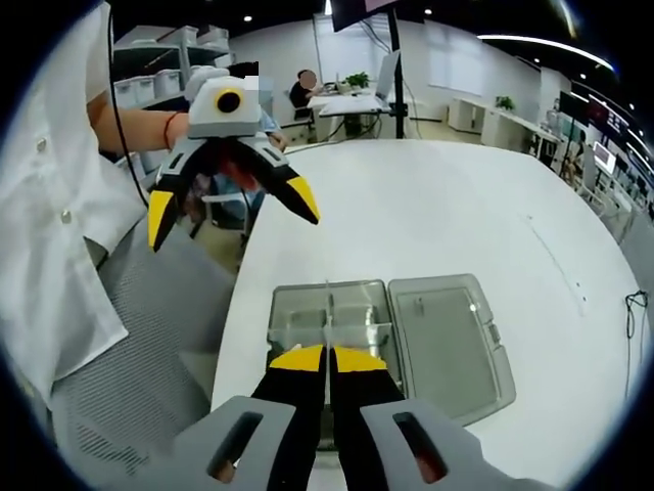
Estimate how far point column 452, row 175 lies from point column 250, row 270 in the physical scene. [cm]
50.8 centimeters.
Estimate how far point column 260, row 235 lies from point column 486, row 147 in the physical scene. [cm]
91.4 centimeters.
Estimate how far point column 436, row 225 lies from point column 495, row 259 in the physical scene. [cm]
11.7 centimeters.
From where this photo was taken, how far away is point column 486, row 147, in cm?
63.8 centimeters.
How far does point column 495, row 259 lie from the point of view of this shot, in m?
0.265 meters.
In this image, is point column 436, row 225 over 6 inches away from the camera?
Yes.
